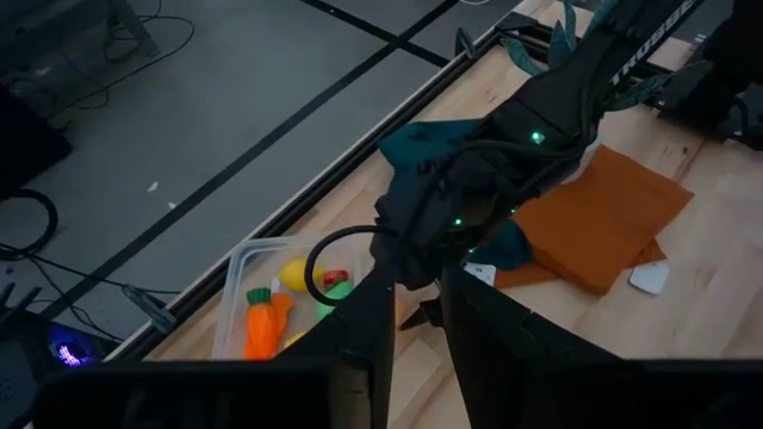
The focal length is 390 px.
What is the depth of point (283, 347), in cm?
49.2
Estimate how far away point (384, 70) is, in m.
2.150
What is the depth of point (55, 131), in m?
1.995
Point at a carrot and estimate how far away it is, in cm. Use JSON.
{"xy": [260, 347], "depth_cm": 47.2}
